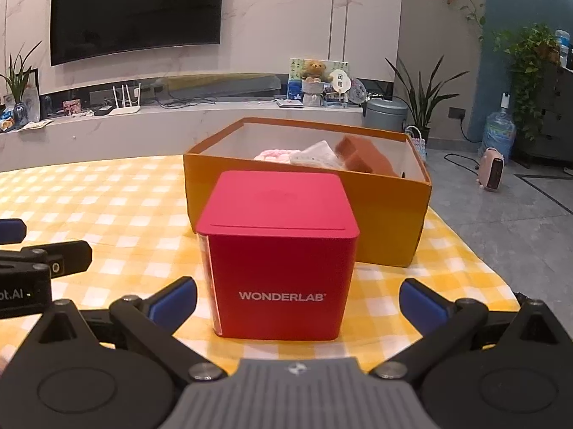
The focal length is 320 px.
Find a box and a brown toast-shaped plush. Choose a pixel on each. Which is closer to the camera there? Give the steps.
Box: pixel (277, 236), depth: about 21.8 cm
Brown toast-shaped plush: pixel (359, 154), depth: about 38.9 cm
Compare the depths: 21.8 < 38.9
Answer: box
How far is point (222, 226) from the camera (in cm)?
22.4
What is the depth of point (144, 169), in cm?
60.7
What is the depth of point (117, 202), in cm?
47.7
